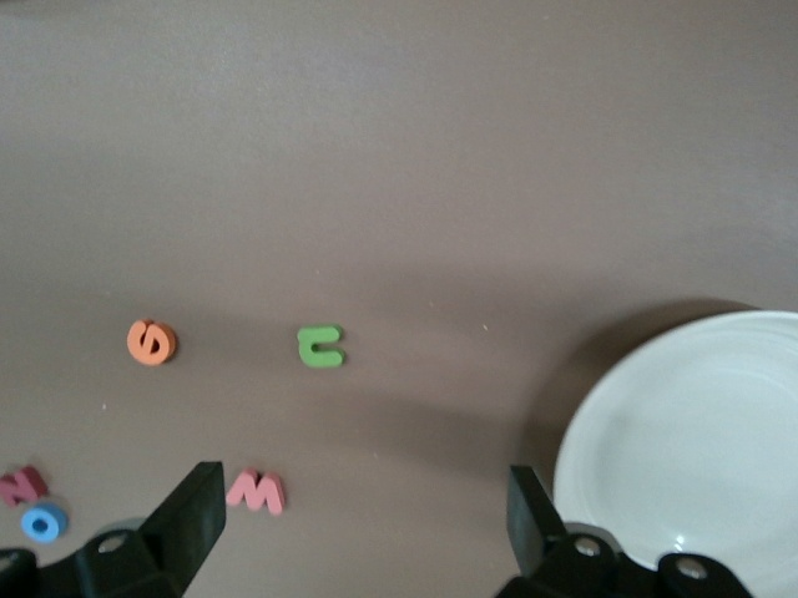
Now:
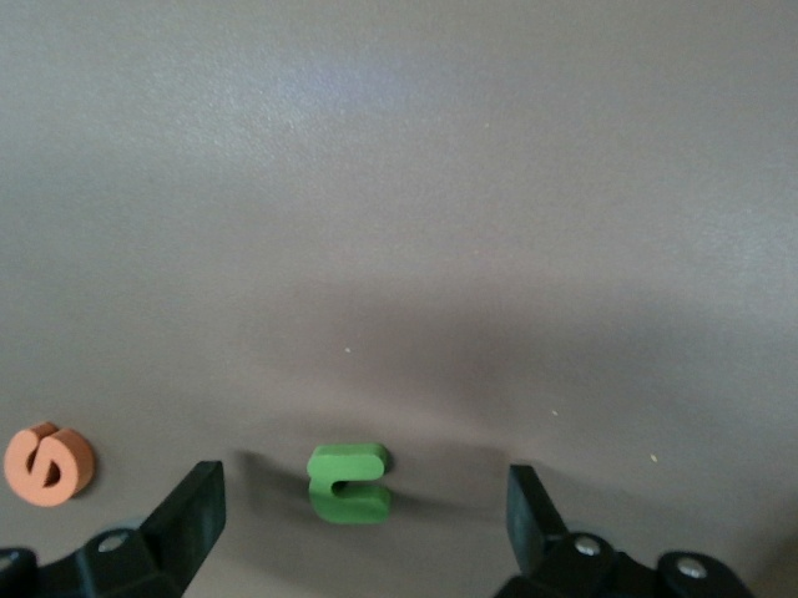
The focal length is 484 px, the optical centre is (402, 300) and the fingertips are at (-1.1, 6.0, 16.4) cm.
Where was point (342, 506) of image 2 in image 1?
[316, 356]
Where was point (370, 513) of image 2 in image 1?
[332, 360]
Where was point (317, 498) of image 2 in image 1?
[303, 353]
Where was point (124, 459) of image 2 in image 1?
[192, 339]
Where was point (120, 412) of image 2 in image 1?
[190, 312]
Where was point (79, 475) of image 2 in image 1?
[169, 348]
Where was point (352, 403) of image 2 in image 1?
[320, 302]
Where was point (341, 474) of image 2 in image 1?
[316, 339]
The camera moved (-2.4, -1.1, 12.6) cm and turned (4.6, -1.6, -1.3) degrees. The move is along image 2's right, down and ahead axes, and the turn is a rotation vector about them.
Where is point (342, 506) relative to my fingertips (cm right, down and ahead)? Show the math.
In image 1: (316, 356)
Lens distortion: small
Corrected for the turn = (316, 356) rotated by (-4.6, 1.6, 1.3) degrees = (327, 394)
Shift in y = 394 - 506 = -112 px
Pixels from centre = 394 - 300 = 94 px
Depth = (focal length × move down - pixels from centre × move ahead) / shift = (484 × (-1.1) - 94 × 12.6) / (-112) = (-532.4 - 1184.4) / (-112) = -1716.8 / (-112) = 15.3 cm
Right of the camera = (x - centre x) × depth / focal length = (342 - 402) × 15.3 / 484 = -1.9 cm
Down from the camera = (y - centre y) × depth / focal length = (506 - 300) × 15.3 / 484 = 6.5 cm
From the fingertips = (right, down, depth) - fingertips = (-1.9, 6.5, 15.3) - (-1.1, 6.0, 16.4) = (-0.8, 0.5, -1.1) cm
Between the fingers? yes
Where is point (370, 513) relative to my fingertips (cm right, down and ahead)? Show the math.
In image 1: (332, 360)
Lens distortion: small
Corrected for the turn = (332, 360) rotated by (-4.6, 1.6, 1.3) degrees = (343, 398)
Shift in y = 398 - 513 = -115 px
Pixels from centre = 398 - 300 = 98 px
Depth = (focal length × move down - pixels from centre × move ahead) / shift = (484 × (-1.1) - 98 × 12.6) / (-115) = (-532.4 - 1234.8) / (-115) = -1767.2 / (-115) = 15.4 cm
Right of the camera = (x - centre x) × depth / focal length = (370 - 402) × 15.4 / 484 = -1.0 cm
Down from the camera = (y - centre y) × depth / focal length = (513 - 300) × 15.4 / 484 = 6.8 cm
From the fingertips = (right, down, depth) - fingertips = (-1.0, 6.8, 15.4) - (-1.1, 6.0, 16.4) = (0.1, 0.8, -1.0) cm
Between the fingers? yes
